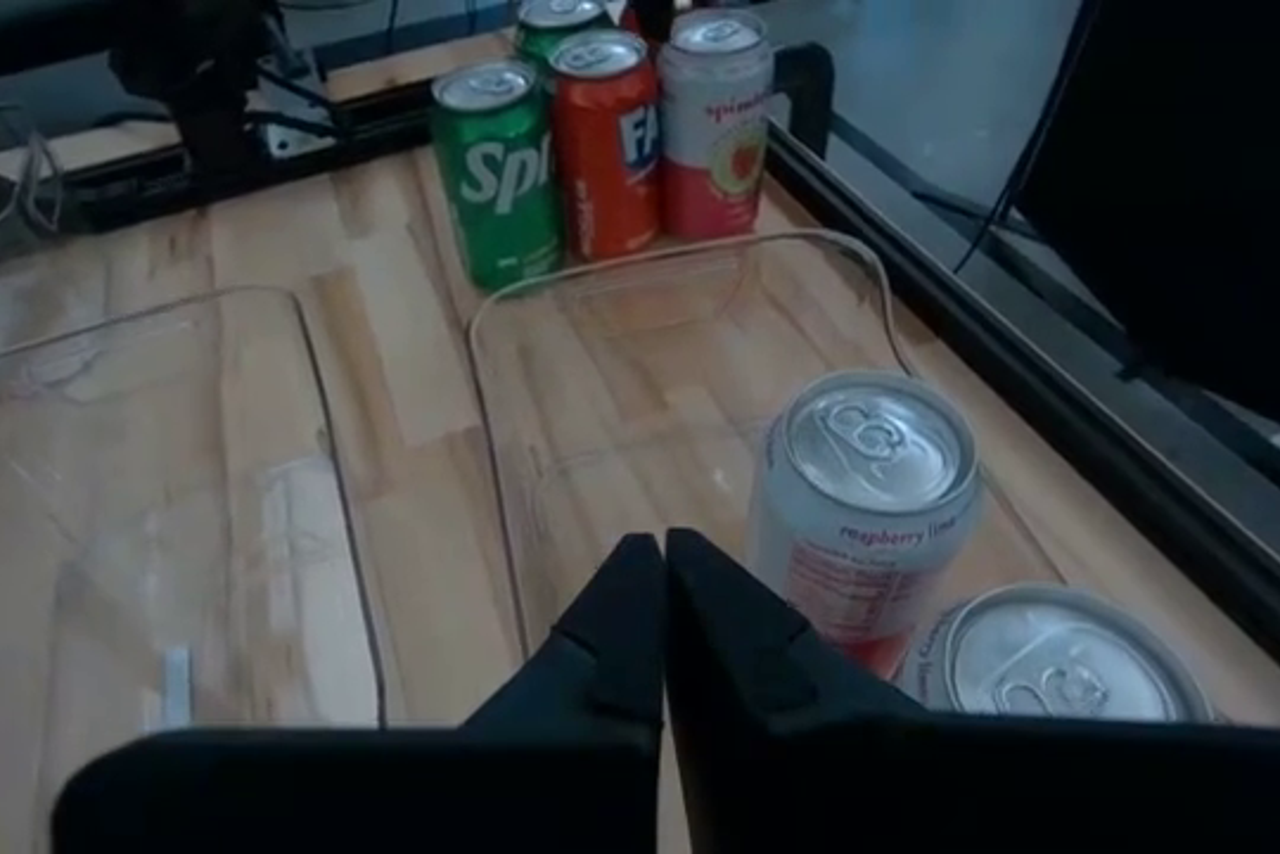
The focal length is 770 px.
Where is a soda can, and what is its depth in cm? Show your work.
Pixel: (603, 72)
Endpoints: (555, 145), (657, 145)
Span in the image = 657 - 555 = 102 px
Physical span ≈ 5.8 cm
Depth = focal length · physical span / span in the image = 770 · 5.8 / 102 = 43.8 cm
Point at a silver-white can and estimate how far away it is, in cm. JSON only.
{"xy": [1029, 651], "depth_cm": 18.4}
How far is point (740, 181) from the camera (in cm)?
46.3
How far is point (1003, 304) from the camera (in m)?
1.65
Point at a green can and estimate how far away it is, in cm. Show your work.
Pixel: (489, 115)
Endpoints: (475, 68), (527, 275)
Span in the image = √((527 - 475)² + (275 - 68)²) = 213 px
Physical span ≈ 11.6 cm
Depth = focal length · physical span / span in the image = 770 · 11.6 / 213 = 41.9 cm
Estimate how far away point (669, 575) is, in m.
0.09
